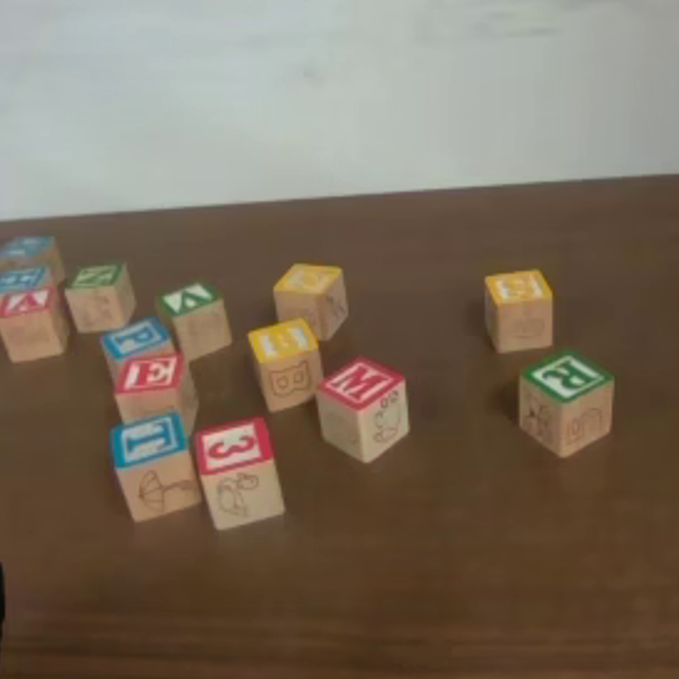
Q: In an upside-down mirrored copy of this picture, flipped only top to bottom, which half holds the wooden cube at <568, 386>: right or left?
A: right
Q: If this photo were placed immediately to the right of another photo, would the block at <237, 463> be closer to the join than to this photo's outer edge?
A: yes
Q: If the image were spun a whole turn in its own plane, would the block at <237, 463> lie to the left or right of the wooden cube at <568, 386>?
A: left
